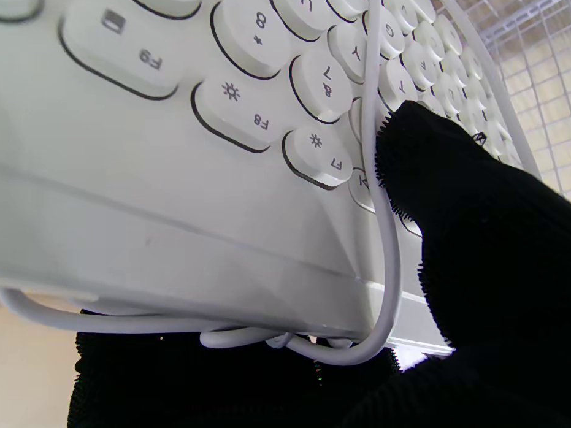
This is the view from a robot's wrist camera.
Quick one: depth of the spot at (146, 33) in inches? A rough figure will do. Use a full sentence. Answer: From the viewpoint of this photo, the spot at (146, 33) is 3 in away.
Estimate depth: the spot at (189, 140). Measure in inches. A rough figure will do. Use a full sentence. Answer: The range from the camera to the spot at (189, 140) is 3 in.
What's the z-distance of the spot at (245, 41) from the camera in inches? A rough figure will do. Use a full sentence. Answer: From where the picture was taken, the spot at (245, 41) is about 3 in away.
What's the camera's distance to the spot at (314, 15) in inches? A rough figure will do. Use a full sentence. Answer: Looking through the camera, the spot at (314, 15) is about 4 in away.
